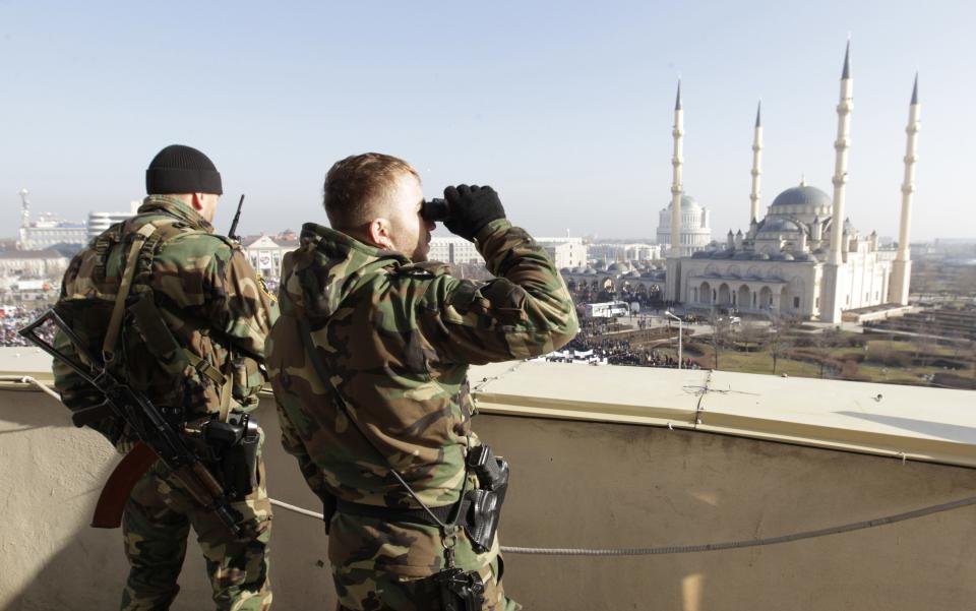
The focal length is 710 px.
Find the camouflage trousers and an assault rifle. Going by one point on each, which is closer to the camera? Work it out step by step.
Camouflage trousers: pixel (410, 592), depth ~ 148.3 cm
Assault rifle: pixel (143, 430), depth ~ 191.9 cm
Comparison: 148.3 < 191.9
Closer: camouflage trousers
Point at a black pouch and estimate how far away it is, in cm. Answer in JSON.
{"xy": [485, 497], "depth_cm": 155.2}
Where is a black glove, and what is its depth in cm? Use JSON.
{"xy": [472, 209], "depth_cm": 151.7}
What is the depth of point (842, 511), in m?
1.913
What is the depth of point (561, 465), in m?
2.190
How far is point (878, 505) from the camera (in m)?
1.880
